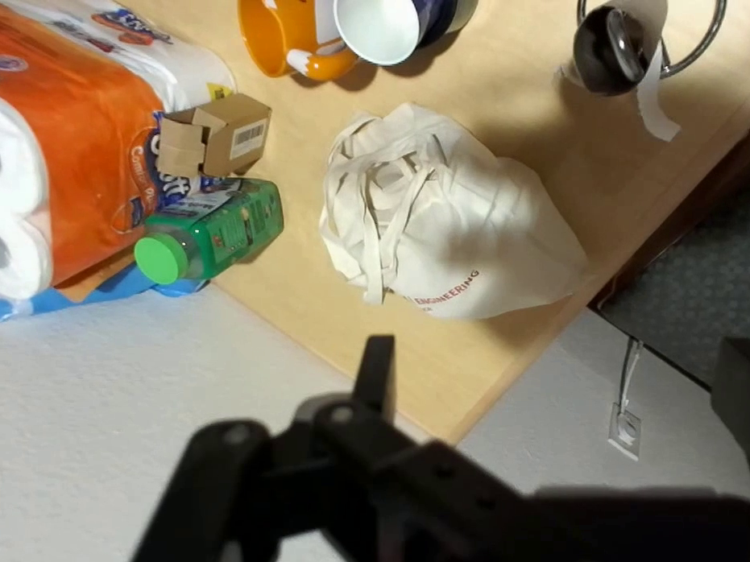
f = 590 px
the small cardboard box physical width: 8.6 cm.
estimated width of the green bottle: 10.4 cm.
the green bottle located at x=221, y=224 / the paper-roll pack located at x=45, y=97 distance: 21.3 cm.
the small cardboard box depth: 67.1 cm.
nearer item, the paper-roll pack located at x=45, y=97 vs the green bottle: The paper-roll pack.
